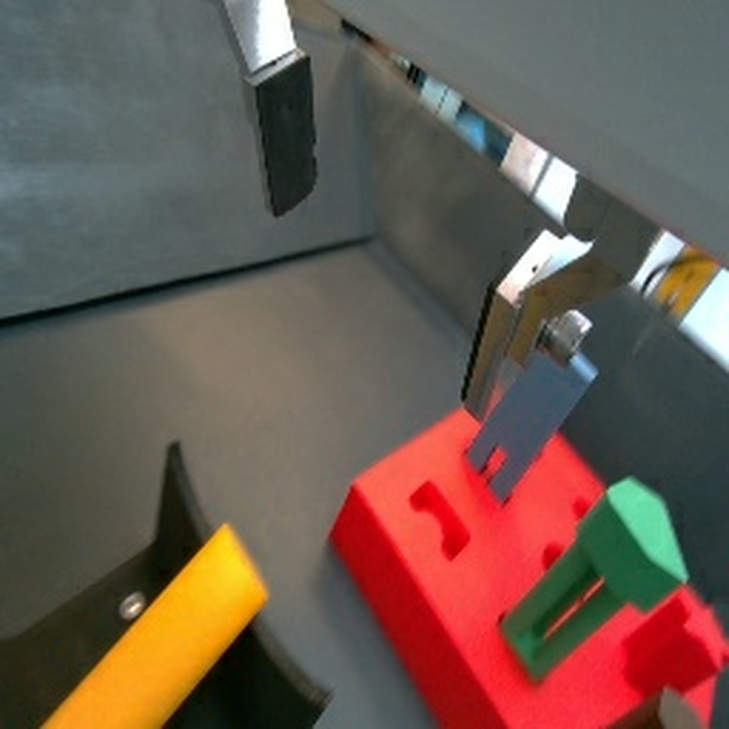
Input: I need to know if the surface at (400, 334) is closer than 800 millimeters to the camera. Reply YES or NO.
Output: YES
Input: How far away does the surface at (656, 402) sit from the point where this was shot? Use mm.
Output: 468 millimeters
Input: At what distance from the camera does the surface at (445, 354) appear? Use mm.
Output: 530 millimeters
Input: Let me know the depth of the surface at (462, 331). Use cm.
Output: 57.9 centimeters
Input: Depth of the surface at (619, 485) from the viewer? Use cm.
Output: 22.2 centimeters
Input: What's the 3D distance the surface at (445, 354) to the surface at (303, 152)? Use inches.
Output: 15.6 inches
